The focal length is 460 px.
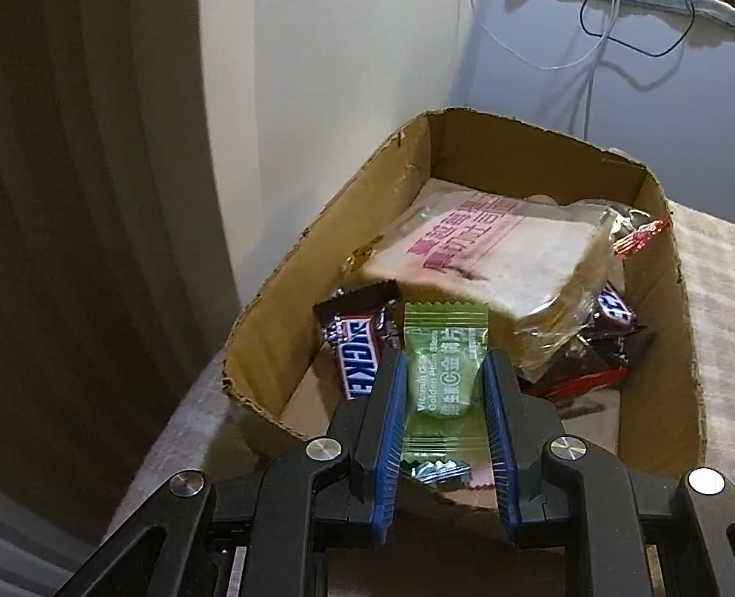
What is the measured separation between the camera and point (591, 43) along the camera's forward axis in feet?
1.898

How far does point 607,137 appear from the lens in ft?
2.203

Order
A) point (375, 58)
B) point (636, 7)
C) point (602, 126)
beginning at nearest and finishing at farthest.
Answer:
point (375, 58) < point (636, 7) < point (602, 126)

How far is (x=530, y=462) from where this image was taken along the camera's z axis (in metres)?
0.076

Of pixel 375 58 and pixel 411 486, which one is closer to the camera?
pixel 411 486

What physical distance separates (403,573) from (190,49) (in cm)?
19.4

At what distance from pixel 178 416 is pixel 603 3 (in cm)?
75.1

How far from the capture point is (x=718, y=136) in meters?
0.574

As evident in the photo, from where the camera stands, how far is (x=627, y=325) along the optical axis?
0.193 m

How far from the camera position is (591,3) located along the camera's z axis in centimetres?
53.3

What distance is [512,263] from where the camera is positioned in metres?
0.181

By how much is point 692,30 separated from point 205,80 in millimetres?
741

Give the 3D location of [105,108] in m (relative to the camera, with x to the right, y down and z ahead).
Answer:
(-0.119, -0.077, 0.164)

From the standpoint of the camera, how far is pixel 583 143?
27.0 cm

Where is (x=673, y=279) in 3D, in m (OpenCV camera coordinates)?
(0.150, -0.006, 0.189)

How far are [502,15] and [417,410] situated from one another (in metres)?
0.714

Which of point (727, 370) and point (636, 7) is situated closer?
point (727, 370)

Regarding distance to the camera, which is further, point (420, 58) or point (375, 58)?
point (420, 58)

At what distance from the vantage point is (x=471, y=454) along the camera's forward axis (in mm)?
112

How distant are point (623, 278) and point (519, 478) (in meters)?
0.235

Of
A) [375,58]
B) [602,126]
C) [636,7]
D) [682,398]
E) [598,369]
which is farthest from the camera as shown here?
[602,126]

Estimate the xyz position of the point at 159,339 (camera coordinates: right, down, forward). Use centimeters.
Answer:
(-14.0, 3.0, 28.4)

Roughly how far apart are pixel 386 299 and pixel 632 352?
0.122 m
